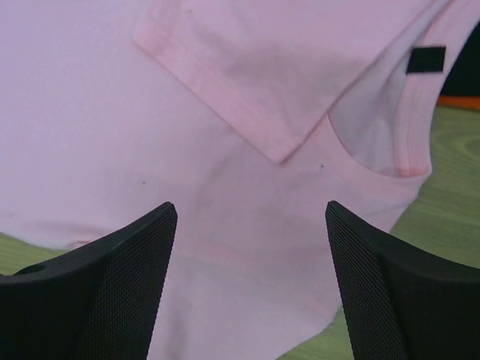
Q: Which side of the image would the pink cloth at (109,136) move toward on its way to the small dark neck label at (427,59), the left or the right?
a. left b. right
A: b
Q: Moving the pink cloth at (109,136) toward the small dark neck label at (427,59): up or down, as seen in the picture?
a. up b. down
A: a
